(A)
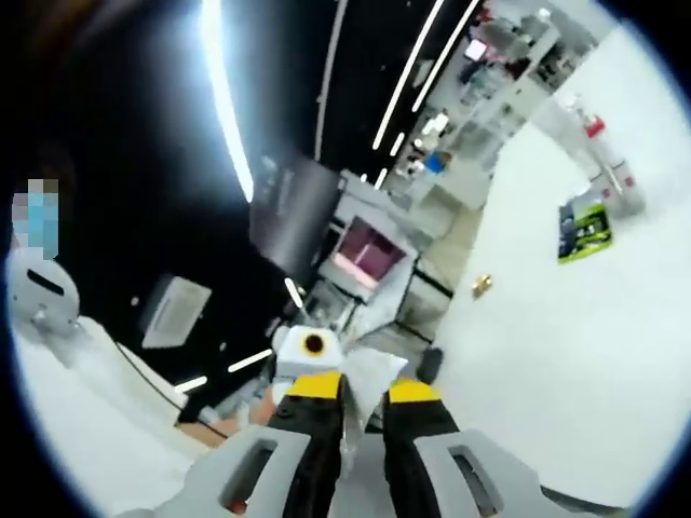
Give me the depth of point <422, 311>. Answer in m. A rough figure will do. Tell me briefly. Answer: Estimated at 2.2 meters.
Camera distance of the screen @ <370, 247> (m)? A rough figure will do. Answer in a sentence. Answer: I'd estimate 0.8 meters.
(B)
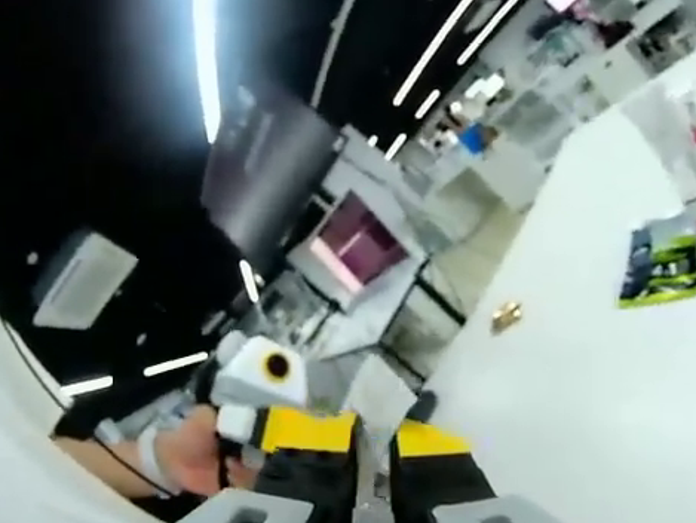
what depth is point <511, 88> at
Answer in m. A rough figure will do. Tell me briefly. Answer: Maybe 4.4 meters.
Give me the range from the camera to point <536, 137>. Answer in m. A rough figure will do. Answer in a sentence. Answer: It's about 1.6 meters away.
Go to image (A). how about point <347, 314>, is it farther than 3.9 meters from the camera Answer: nope
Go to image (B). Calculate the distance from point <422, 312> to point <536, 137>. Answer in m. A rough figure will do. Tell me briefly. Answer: approx 1.4 meters
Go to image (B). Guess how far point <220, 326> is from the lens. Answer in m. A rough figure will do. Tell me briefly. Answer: Roughly 5.2 meters from the viewpoint.
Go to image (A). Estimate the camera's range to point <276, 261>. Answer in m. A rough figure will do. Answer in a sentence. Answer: I'd estimate 1.0 meters.
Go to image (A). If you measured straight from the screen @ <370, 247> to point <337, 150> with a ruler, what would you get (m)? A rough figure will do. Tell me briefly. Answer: 3.9 meters or so.
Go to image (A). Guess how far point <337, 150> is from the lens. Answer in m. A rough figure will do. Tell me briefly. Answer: Depth: 4.0 meters.
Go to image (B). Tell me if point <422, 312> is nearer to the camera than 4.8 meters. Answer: yep
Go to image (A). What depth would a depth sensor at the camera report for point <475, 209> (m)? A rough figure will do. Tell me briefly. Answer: About 2.7 meters from the camera.
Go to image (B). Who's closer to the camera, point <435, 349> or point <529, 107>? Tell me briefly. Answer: Going with point <529, 107>.
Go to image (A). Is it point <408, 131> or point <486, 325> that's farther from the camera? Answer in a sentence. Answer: I think point <408, 131>.
